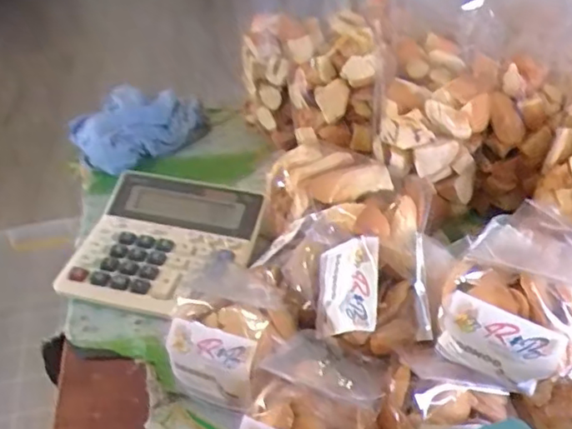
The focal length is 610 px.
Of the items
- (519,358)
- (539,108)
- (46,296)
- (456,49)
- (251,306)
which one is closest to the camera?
(519,358)

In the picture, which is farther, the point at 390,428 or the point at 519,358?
the point at 390,428

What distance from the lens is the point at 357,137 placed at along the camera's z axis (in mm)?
668

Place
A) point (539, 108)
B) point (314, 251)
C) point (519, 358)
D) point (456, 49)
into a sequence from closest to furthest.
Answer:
point (519, 358) < point (314, 251) < point (539, 108) < point (456, 49)

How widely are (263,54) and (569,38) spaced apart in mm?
336

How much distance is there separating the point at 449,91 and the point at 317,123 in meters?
0.16

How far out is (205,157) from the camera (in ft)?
2.45

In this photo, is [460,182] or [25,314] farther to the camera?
[25,314]

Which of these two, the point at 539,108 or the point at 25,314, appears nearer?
the point at 539,108

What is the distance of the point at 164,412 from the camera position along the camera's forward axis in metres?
0.47

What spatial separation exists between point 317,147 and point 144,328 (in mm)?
250

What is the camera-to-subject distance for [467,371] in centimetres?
41.3

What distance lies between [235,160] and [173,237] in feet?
0.54

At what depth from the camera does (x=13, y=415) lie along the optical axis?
1.15 metres

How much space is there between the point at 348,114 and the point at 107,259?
0.29 m

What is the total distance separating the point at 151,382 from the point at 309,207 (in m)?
0.21

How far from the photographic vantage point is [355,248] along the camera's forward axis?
451 millimetres

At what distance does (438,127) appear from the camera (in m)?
0.59

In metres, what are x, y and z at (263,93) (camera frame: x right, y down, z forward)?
(-0.027, -0.144, 0.729)

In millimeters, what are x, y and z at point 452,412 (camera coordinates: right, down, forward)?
(114, 136, 410)

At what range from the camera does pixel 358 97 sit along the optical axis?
64.5cm

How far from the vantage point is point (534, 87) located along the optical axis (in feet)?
1.91

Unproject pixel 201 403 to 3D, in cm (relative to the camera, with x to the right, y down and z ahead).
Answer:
(-6.6, 14.8, 47.6)
